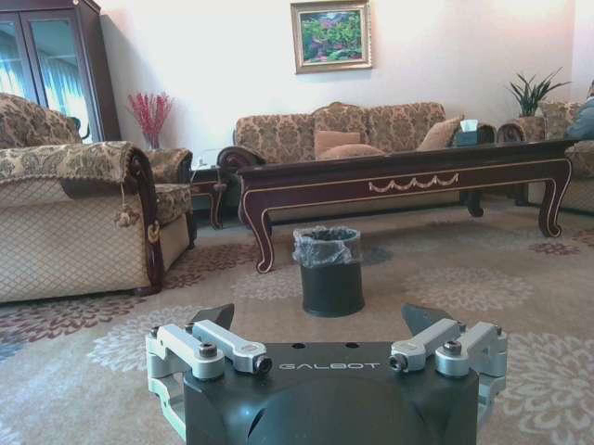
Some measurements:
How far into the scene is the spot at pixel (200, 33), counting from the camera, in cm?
353
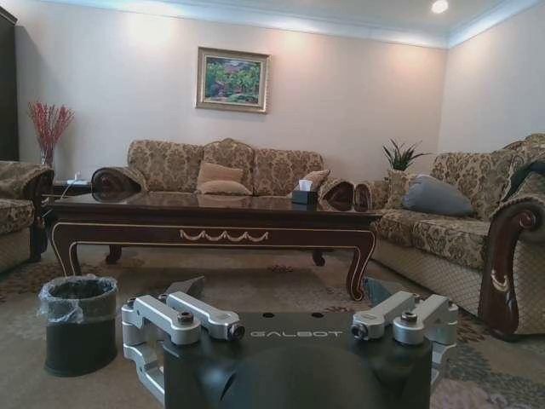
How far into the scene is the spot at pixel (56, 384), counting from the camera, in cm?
105
